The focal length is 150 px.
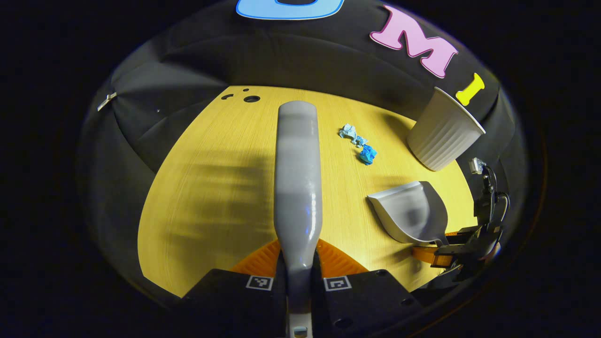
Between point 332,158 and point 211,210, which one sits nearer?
point 211,210

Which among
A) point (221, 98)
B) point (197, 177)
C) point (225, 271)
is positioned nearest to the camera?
point (225, 271)

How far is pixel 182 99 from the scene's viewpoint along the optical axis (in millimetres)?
367

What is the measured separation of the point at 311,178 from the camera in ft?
0.355

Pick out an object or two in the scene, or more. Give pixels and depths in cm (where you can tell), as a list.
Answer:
- wooden desktop (211, 188): 23.0 cm
- white ribbed garbage bin (443, 136)
- grey dustpan (408, 211): 25.7 cm
- small grey broom (297, 178): 10.7 cm

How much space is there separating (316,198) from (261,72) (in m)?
0.534

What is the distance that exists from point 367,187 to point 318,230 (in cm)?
22.2

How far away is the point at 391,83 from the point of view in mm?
381

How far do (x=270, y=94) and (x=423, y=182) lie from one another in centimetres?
55.9

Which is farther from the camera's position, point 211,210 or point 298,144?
point 211,210

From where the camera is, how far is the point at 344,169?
0.302 m

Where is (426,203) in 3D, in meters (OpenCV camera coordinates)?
(0.323, 0.090, 0.274)

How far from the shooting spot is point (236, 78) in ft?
1.385

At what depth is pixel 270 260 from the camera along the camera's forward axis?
0.091 m

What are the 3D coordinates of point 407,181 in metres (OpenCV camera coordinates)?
(0.276, 0.028, 0.314)

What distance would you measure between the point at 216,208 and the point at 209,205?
0.049 feet

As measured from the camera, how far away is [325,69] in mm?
387

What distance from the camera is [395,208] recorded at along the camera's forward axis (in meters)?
0.258
